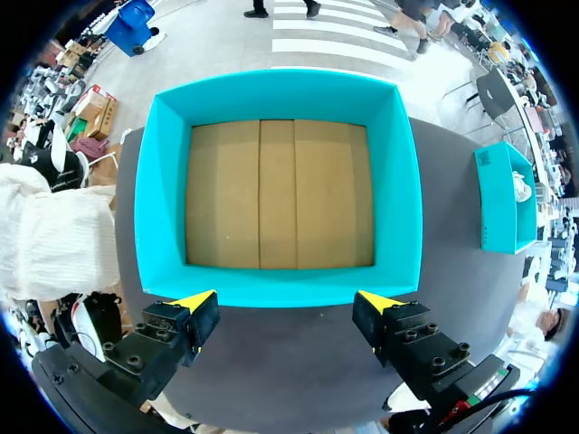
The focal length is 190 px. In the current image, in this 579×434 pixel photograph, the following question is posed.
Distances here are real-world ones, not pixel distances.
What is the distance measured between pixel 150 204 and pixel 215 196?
0.13 m

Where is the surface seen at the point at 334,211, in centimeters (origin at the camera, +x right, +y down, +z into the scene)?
(8.2, -1.8, 33.2)

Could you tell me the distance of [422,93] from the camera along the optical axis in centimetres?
107.9

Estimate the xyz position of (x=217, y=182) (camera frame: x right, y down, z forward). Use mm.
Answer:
(-129, -72, 330)

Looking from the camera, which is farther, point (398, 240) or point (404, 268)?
point (398, 240)

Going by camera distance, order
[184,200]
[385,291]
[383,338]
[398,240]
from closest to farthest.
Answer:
1. [383,338]
2. [385,291]
3. [398,240]
4. [184,200]

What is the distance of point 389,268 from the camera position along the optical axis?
0.892 ft

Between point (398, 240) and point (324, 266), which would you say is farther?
point (324, 266)

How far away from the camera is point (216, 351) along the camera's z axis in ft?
1.11

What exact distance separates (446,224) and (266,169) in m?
0.43

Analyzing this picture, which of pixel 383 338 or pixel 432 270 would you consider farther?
pixel 432 270

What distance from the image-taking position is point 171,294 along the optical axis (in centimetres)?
19.7

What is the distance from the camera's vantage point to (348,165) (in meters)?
0.33

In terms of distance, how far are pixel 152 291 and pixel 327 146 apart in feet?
1.21

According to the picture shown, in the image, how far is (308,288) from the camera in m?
0.24

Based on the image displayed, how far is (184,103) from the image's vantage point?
9.46 inches

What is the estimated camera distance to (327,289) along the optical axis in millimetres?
228

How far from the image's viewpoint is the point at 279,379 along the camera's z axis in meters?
0.34

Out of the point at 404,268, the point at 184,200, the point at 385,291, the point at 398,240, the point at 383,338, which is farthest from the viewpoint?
the point at 184,200

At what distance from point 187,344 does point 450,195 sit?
0.54m

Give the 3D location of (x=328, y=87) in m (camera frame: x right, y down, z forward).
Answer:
(0.061, -0.199, 0.228)

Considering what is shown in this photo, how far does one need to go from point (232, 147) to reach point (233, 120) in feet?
0.19

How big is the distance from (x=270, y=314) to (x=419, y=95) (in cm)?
187.1
